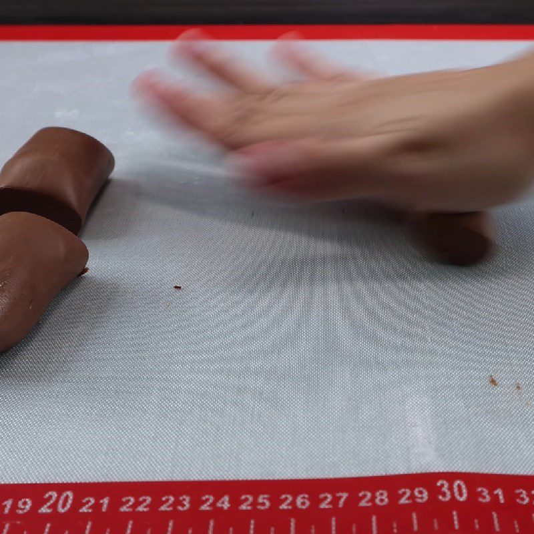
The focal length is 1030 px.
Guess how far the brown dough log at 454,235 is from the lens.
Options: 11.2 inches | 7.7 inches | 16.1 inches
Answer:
16.1 inches
